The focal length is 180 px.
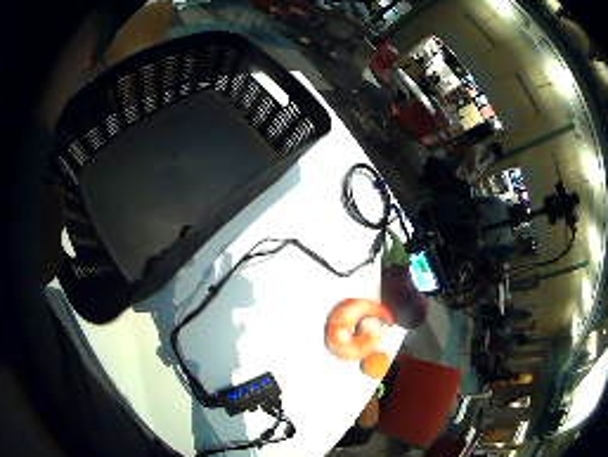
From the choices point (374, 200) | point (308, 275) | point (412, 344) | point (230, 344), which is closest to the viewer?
point (230, 344)

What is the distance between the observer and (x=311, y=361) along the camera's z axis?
0.254 m

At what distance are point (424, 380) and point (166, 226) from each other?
95.4cm

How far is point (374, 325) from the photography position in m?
0.311

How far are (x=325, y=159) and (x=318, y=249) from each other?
194mm

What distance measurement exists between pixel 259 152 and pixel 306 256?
206mm

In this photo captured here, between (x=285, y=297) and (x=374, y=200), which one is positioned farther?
(x=374, y=200)

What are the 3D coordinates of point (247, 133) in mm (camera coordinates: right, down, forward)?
(-112, -178, 312)

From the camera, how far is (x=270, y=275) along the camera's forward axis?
264 millimetres

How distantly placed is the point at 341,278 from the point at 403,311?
14.6 cm

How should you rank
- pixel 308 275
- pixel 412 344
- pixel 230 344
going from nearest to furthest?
pixel 230 344 < pixel 308 275 < pixel 412 344

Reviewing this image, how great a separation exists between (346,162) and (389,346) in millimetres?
443

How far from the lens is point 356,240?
1.161 ft

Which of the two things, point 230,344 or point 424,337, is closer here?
point 230,344

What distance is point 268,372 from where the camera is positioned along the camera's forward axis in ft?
0.719

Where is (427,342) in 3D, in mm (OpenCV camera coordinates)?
(1429, 1385, 1578)

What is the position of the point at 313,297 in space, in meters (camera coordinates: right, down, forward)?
(0.014, 0.114, 0.285)

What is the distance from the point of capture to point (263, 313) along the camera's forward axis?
0.804 feet

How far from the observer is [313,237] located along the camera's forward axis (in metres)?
0.313

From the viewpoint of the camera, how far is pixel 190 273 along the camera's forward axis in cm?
21.9

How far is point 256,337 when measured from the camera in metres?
0.231

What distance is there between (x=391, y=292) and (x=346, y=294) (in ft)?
0.333
